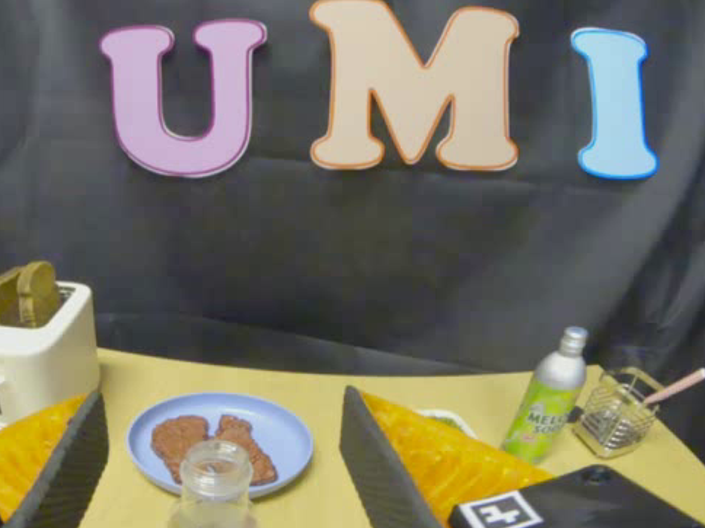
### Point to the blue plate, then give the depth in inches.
(284, 431), 20.5 inches

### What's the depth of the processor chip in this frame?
Not in the image

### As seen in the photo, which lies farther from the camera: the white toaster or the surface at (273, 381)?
The surface at (273, 381)

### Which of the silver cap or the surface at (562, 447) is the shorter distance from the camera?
The silver cap

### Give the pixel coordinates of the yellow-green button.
Not in frame

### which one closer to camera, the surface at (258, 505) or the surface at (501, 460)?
The surface at (501, 460)

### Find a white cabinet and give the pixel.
Can't see any white cabinet

